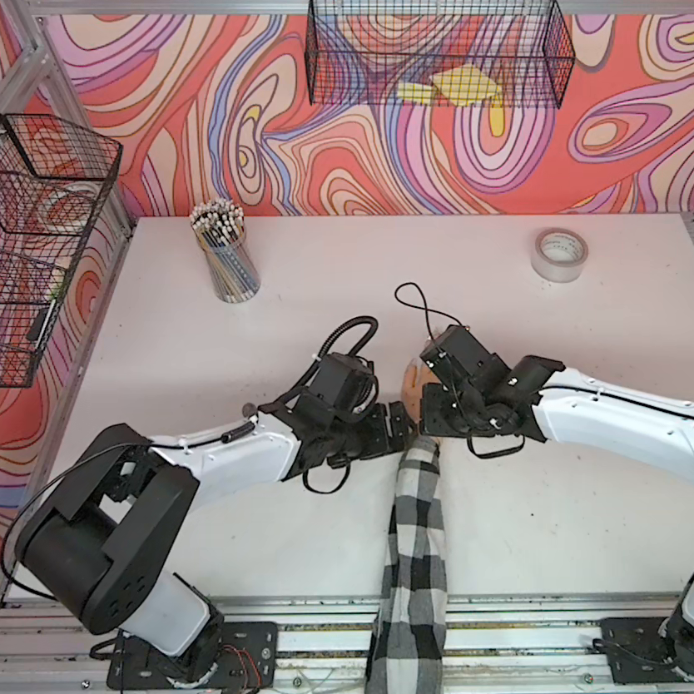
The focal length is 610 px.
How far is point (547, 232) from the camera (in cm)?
115.3
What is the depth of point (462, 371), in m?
0.686
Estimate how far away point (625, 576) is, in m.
0.839
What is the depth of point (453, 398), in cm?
76.1
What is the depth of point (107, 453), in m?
0.475
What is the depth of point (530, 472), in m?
0.906
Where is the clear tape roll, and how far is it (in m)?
(559, 255), 1.162 m
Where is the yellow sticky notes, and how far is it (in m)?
(467, 86), 0.931 m
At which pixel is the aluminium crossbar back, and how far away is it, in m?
(37, 0), 0.895 m
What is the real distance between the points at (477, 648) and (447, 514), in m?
0.166
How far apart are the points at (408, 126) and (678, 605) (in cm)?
82.6
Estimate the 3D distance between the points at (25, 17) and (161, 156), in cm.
30.7
